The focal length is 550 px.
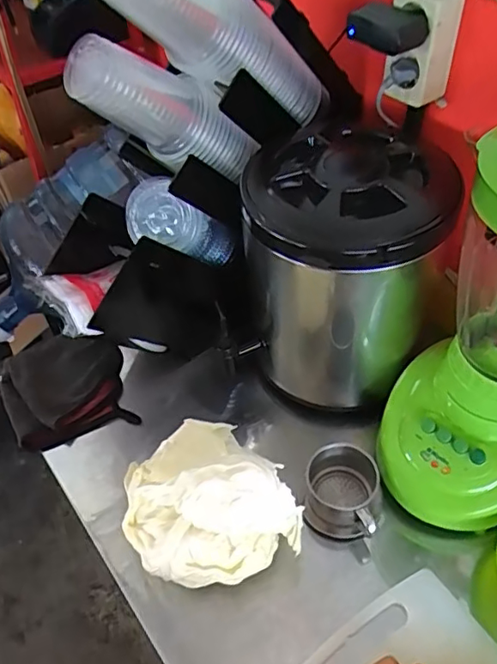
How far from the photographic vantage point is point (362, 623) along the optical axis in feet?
1.74

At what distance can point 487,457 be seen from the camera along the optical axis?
1.779 ft

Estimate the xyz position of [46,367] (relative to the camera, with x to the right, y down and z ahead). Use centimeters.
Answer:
(-27.0, 4.7, 73.6)

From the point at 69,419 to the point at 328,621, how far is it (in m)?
0.38

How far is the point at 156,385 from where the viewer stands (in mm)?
731

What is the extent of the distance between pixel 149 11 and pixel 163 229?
22.9 cm

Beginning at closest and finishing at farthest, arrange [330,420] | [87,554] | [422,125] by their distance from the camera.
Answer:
[422,125]
[330,420]
[87,554]

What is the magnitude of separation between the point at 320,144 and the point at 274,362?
262 millimetres

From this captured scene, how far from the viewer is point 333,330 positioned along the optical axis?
66.2 cm

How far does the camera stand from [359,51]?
64.6cm

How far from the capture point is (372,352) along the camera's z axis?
63.8 cm

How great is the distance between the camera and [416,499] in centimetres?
58.9

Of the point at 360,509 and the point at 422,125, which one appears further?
the point at 422,125

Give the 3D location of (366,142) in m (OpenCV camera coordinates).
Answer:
(0.130, -0.208, 0.597)

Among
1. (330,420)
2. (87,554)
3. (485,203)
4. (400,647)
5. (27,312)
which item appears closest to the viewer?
(485,203)

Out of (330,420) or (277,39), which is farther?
(330,420)

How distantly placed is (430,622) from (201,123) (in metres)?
0.54

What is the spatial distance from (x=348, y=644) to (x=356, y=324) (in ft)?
1.08

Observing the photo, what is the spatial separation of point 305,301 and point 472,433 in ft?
0.74

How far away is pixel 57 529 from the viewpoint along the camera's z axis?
1393mm

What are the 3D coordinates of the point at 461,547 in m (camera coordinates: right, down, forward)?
(0.231, 0.233, 0.599)

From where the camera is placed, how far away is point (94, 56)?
493 millimetres

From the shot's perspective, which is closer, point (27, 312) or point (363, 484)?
point (363, 484)
